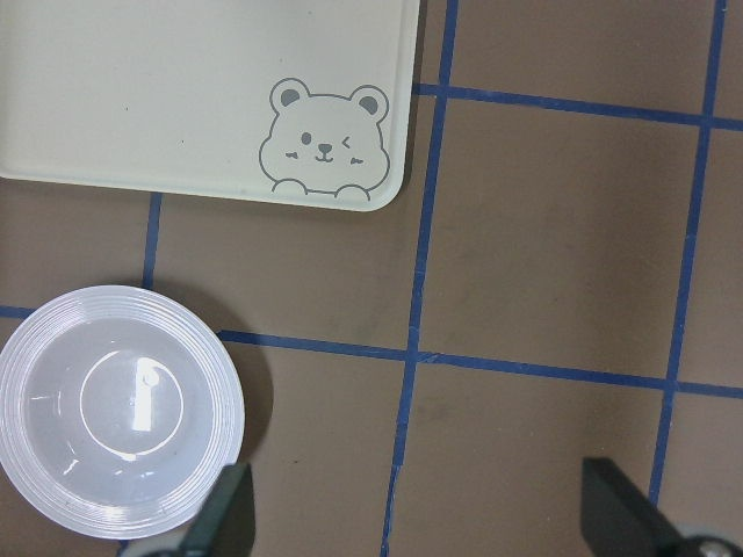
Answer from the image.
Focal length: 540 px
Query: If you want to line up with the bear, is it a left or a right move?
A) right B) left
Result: B) left
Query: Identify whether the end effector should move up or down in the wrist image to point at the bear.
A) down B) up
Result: B) up
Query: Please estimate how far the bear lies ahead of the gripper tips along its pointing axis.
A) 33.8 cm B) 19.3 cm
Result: A) 33.8 cm
